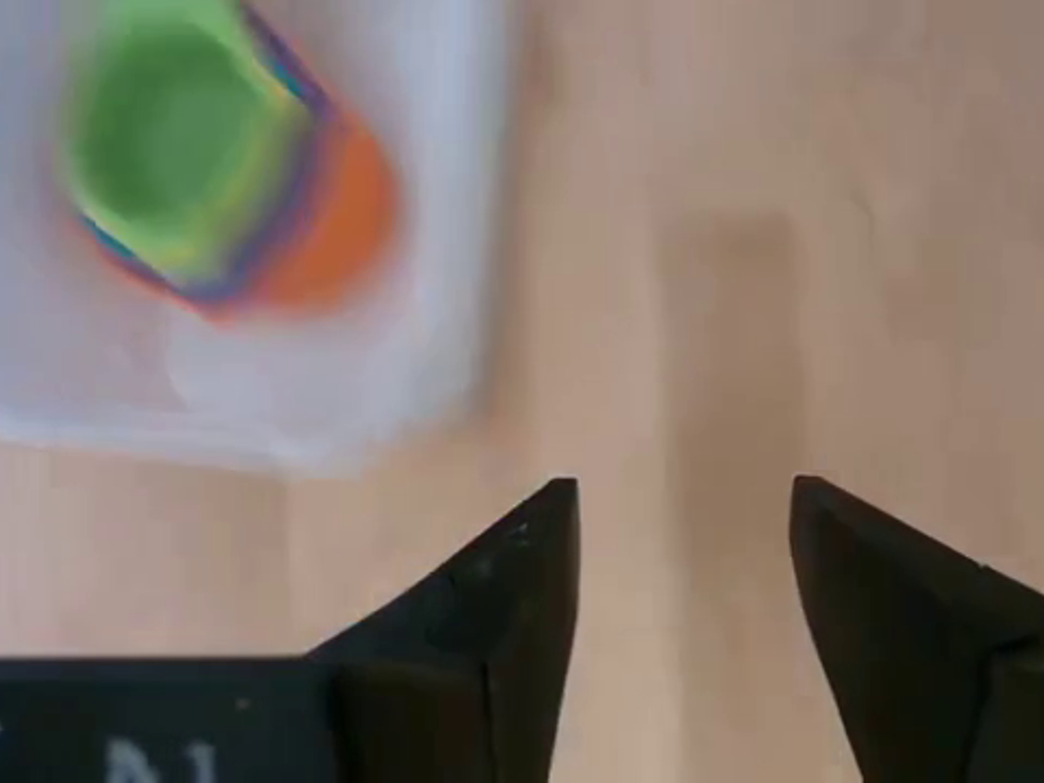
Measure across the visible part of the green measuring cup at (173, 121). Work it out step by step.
Actual size ≈ 6.3 cm
Opposite edges: (85, 59), (274, 194)
Apparent size = √((274 - 85)² + (194 - 59)²) = 232 px
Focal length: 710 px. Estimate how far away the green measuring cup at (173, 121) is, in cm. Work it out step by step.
Depth = focal length × actual size / apparent size = 710 × 6.3 / 232 = 19.3 cm
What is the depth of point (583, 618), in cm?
24.1
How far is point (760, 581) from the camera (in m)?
0.235
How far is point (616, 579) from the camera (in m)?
0.241
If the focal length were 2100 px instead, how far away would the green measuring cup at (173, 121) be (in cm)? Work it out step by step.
Depth = focal length × actual size / apparent size = 2100 × 6.3 / 232 = 57.0 cm
